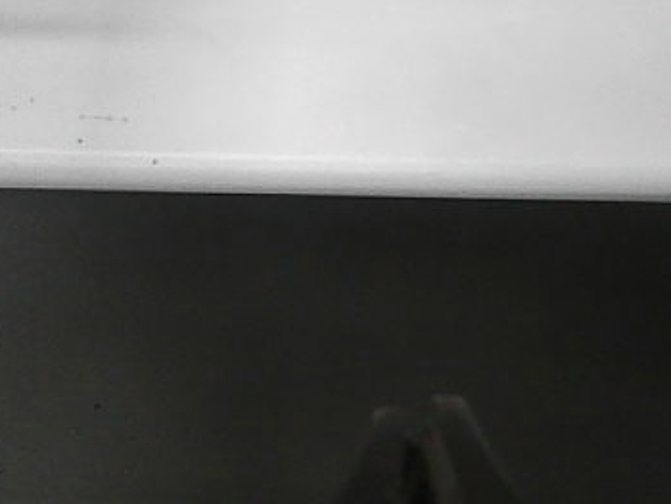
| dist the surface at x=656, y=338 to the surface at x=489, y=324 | 0.201 m |
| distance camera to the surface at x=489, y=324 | 1.141 m |
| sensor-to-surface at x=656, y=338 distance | 1.118 m |
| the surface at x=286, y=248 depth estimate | 1.194 m |
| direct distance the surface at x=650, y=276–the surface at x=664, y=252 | 0.039 m |
